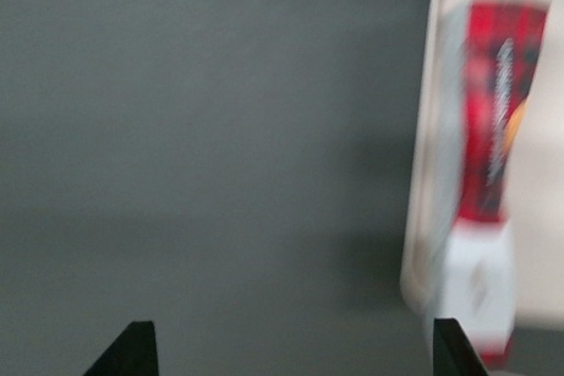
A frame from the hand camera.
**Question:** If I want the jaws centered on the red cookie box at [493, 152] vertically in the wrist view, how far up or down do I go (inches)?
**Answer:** 1.7 inches up.

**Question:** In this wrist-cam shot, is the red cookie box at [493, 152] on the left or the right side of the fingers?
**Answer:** Right.

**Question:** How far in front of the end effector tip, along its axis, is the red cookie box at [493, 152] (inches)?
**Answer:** Approximately 5.1 inches.

